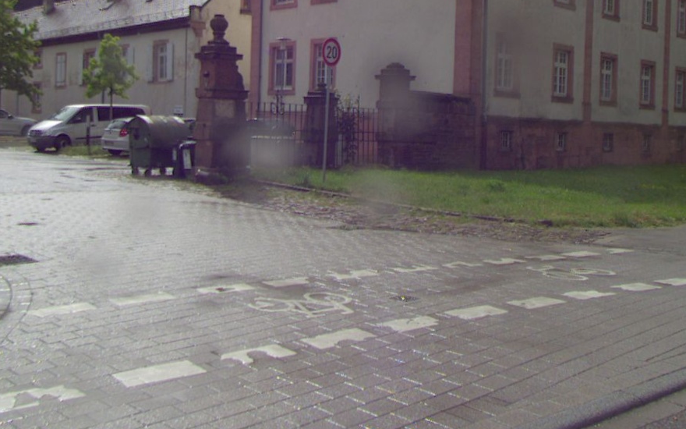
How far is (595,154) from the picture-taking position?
30447 millimetres

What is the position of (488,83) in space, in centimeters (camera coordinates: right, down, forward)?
(460, -402, 2476)

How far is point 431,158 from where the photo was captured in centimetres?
2261

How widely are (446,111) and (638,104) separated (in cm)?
1381

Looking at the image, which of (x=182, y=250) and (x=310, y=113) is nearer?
(x=182, y=250)

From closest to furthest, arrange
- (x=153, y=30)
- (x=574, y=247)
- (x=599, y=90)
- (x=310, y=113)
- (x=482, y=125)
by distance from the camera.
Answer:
(x=574, y=247)
(x=310, y=113)
(x=482, y=125)
(x=599, y=90)
(x=153, y=30)

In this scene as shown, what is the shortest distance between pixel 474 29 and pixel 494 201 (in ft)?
37.0

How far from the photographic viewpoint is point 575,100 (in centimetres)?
2906

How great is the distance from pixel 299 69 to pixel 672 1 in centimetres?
1760

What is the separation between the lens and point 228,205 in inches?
530

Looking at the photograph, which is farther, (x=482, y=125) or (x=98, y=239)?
(x=482, y=125)

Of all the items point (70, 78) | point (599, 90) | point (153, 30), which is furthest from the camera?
point (70, 78)

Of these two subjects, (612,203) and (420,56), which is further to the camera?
(420,56)

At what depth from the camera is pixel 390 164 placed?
2147 cm

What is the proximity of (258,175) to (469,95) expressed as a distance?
8.90m

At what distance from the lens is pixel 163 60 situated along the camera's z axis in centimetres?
3634

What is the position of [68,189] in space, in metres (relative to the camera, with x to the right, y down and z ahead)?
(-5.26, -0.46, 14.54)

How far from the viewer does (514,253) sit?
30.9 feet

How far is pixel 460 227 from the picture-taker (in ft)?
38.9

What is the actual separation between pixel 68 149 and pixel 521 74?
16.8 meters

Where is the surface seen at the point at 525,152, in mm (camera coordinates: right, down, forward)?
(6141, -2066, 26648)

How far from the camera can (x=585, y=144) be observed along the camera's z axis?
29756 mm

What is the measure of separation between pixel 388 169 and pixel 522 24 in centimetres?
973
